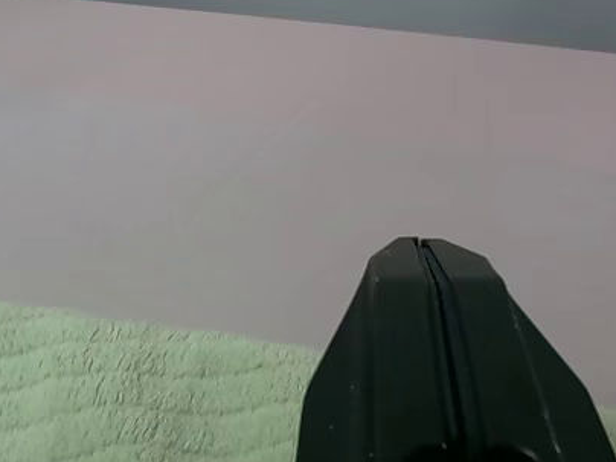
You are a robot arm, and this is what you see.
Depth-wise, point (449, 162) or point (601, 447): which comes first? Closer: point (601, 447)
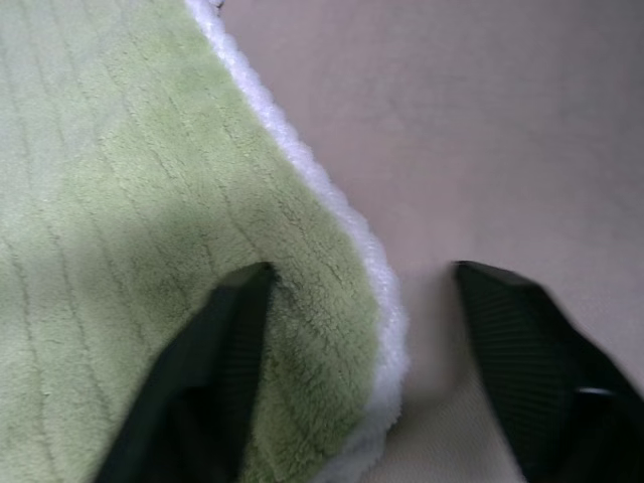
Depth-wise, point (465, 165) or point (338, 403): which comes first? Closer: point (338, 403)
